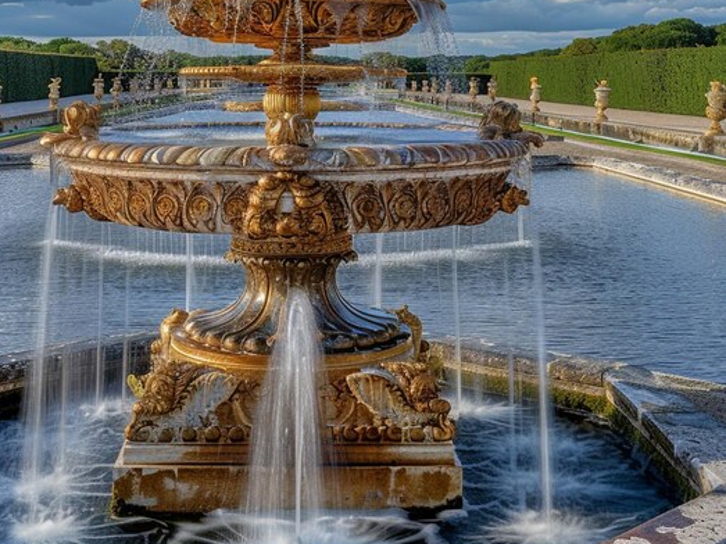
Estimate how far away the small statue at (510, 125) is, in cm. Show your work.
Endpoints: (478, 127), (544, 138)
Physical size ~ 33.9 cm
Size in the image = sqrt((544 - 478)**2 + (138 - 127)**2) = 67 px
Focal length ~ 920 px
Depth = focal length * physical size / size in the image = 920 * 33.9 / 67 = 465.5 cm
